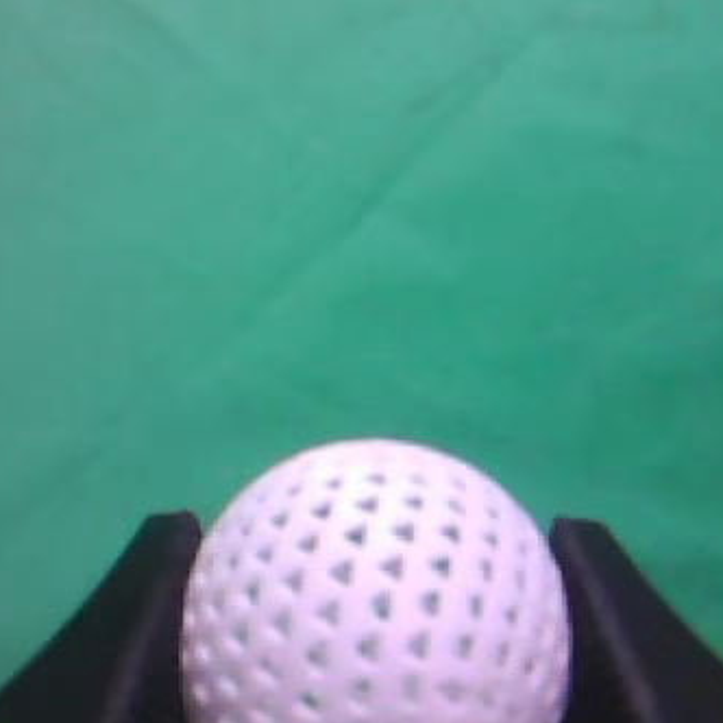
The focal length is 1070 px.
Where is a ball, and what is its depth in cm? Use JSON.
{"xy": [377, 647], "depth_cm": 9.1}
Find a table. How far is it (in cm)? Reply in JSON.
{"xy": [645, 166], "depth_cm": 29.1}
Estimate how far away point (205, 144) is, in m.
0.29
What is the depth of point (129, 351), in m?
0.27
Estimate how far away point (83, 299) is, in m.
0.28
